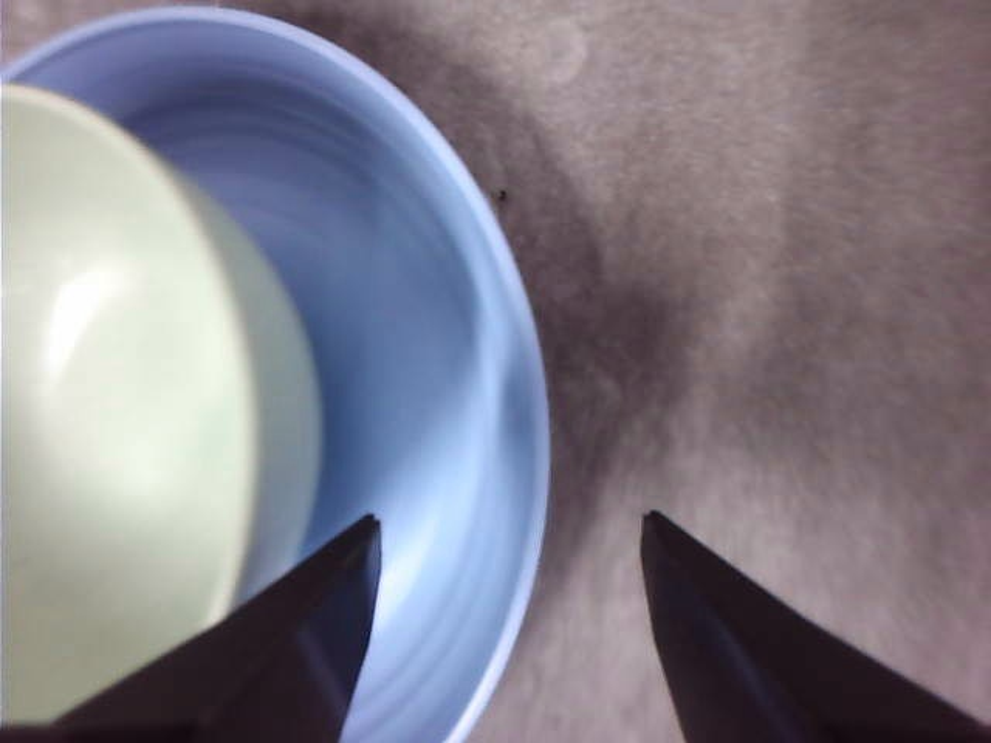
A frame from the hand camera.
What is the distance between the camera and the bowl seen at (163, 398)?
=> About 183 mm.
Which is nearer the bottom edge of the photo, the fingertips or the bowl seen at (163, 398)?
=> The fingertips.
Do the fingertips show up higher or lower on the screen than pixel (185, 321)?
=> Lower.
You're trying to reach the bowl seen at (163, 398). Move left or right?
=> left
